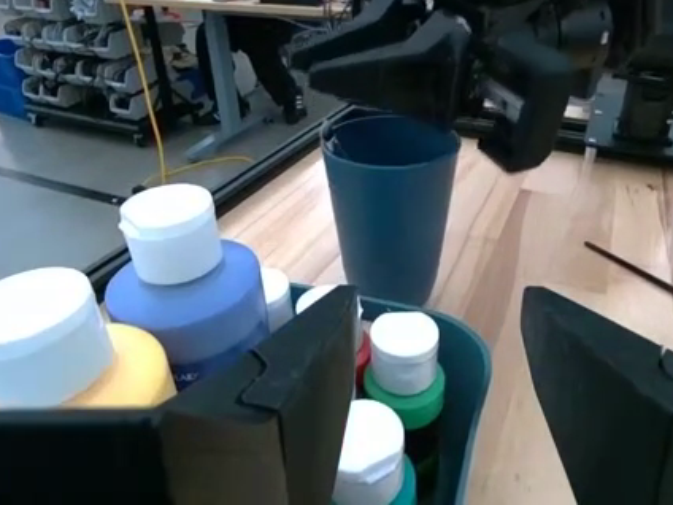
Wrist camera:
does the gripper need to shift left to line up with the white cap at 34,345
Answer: Yes
